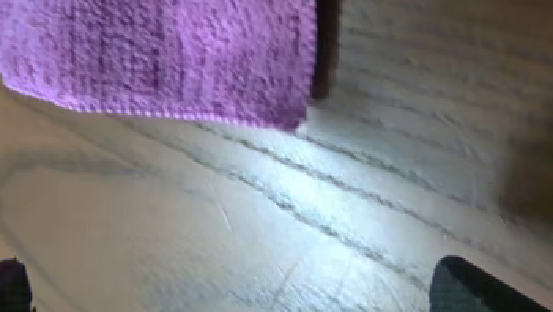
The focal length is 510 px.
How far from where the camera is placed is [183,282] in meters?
0.17

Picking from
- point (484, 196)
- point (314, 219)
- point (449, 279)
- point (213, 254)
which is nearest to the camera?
point (449, 279)

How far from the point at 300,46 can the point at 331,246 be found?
5.3 centimetres

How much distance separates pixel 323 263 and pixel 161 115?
0.06m

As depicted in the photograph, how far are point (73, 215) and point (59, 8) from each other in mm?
85

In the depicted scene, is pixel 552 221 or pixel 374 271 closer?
pixel 552 221

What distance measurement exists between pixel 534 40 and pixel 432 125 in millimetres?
26

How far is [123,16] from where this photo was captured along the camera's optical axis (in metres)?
0.13

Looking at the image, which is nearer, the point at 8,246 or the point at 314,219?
the point at 314,219

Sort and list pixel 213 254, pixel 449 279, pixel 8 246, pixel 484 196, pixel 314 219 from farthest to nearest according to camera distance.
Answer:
pixel 8 246
pixel 213 254
pixel 314 219
pixel 484 196
pixel 449 279

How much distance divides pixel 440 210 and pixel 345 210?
22 mm

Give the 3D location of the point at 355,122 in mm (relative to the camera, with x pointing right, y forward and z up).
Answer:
(18, 122, 8)

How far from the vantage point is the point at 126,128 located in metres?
0.16

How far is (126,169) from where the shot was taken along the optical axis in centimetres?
16.2

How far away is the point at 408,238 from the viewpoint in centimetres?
12.5

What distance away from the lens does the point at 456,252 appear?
0.12 meters

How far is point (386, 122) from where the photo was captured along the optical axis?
0.12 metres

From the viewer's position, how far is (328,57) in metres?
0.12

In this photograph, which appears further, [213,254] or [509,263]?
[213,254]

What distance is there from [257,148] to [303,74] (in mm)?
28

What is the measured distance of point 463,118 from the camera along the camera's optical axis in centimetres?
11.1

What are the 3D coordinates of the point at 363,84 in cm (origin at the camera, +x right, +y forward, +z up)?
(2.0, 11.9, 1.7)

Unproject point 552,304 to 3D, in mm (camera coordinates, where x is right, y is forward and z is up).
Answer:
(57, 115, -31)
